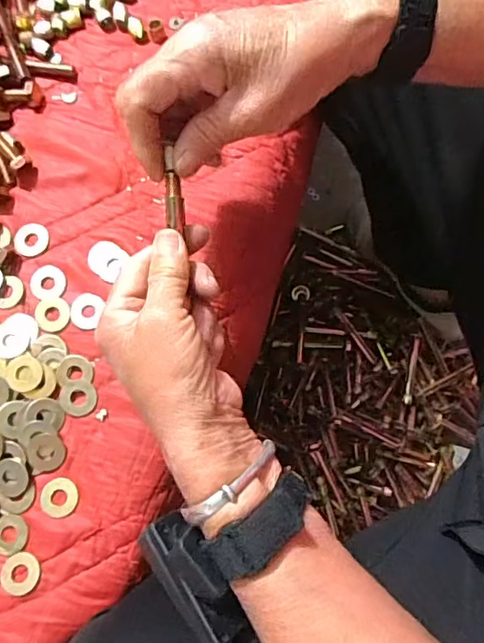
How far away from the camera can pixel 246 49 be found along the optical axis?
255 mm

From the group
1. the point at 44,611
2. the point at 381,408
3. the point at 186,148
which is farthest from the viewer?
the point at 381,408

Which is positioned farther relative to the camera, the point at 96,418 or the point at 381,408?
the point at 381,408

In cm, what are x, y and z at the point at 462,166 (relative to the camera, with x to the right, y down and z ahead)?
(17.5, -12.3, 41.6)

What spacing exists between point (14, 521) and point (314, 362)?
44.1 cm

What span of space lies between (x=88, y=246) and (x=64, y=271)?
0.025m

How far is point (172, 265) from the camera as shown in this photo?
0.284 meters

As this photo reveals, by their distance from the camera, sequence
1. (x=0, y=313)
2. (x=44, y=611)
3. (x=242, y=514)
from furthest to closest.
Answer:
1. (x=0, y=313)
2. (x=44, y=611)
3. (x=242, y=514)

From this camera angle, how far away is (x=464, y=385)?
0.714m

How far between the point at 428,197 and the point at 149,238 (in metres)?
0.238

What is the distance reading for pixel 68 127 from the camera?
392 mm

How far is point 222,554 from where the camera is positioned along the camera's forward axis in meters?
0.245

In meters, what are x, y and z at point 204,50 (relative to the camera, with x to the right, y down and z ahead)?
(-0.018, -0.130, 0.254)

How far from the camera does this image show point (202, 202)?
0.378 meters

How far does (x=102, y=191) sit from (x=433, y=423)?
20.98 inches

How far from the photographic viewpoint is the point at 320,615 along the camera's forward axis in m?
0.236

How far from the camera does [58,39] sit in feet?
1.350

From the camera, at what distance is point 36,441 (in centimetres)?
34.0

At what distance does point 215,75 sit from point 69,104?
19.0 centimetres

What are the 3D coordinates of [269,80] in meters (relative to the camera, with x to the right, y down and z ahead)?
(0.014, -0.119, 0.259)

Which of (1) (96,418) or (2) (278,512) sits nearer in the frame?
(2) (278,512)

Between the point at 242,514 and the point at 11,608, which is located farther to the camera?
the point at 11,608

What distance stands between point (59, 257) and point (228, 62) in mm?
189
